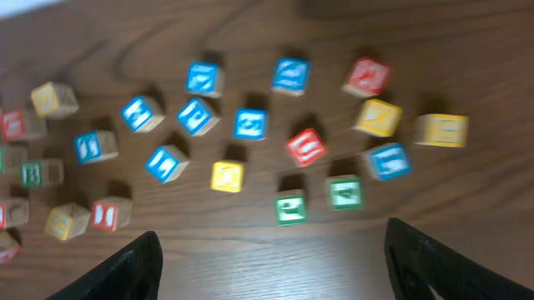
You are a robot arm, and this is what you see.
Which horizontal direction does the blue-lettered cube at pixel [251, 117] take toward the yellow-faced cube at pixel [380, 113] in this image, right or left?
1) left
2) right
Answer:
2
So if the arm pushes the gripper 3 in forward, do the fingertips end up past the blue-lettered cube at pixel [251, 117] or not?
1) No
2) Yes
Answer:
1
